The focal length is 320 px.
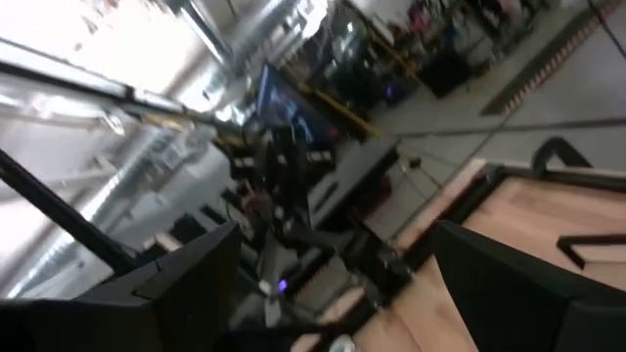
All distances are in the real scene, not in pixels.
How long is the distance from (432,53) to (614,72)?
2.512 metres

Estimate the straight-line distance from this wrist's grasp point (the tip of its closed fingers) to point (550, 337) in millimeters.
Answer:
61

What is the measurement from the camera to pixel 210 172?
13.310 ft

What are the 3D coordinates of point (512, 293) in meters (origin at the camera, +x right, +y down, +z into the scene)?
(0.046, 0.026, 0.071)

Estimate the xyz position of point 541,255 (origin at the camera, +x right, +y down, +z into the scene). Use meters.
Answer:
(0.366, 0.123, 0.495)

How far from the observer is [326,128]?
3.870 ft

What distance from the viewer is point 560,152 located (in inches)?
24.30

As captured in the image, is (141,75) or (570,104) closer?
(570,104)

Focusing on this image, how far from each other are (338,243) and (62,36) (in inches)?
103.29

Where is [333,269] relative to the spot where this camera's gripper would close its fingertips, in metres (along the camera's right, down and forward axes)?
(0.073, 0.315, 1.048)

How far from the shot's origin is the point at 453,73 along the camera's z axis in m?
4.467

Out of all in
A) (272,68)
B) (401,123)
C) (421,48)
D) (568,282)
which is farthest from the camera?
(401,123)

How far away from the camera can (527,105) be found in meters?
2.800

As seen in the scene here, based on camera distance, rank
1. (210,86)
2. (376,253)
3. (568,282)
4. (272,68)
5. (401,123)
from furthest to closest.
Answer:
(401,123), (210,86), (272,68), (376,253), (568,282)

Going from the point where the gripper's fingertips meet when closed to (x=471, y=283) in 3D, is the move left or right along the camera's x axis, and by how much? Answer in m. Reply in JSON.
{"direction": "right", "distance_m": 0.033}

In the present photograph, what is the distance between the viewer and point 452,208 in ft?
2.590

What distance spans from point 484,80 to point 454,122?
0.778 meters

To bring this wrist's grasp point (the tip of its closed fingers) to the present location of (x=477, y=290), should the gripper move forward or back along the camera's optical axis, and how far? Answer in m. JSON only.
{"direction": "back", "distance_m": 0.026}

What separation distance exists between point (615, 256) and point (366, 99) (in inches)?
181.93

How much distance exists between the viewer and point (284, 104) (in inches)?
49.31

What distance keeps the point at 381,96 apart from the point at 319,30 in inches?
52.73

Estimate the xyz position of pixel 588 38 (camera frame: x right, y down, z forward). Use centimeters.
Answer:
(251.3, -126.1, 283.1)

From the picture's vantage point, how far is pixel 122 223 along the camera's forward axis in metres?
3.711

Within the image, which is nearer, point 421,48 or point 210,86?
point 210,86

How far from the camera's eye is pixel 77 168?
320.1 cm

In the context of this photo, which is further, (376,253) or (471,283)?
(376,253)

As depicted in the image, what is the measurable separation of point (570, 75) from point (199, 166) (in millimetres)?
3922
